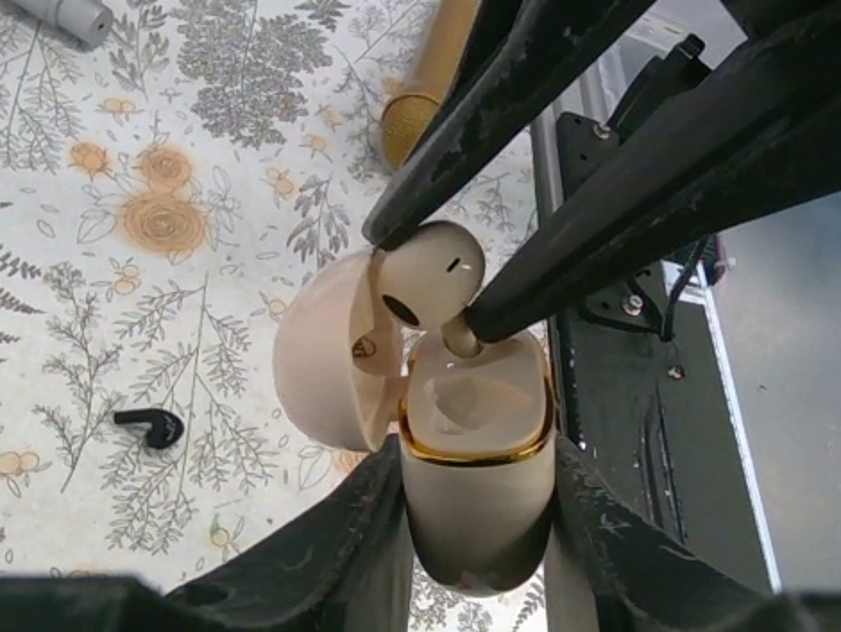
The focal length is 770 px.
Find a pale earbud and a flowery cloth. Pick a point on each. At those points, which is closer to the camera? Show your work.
Pale earbud: at (430, 276), depth ≈ 12.3 cm
Flowery cloth: at (40, 215), depth ≈ 39.2 cm
Depths: 12.3 < 39.2
Answer: pale earbud
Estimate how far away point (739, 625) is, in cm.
4.1
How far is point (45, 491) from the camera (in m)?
0.327
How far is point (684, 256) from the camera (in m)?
0.592
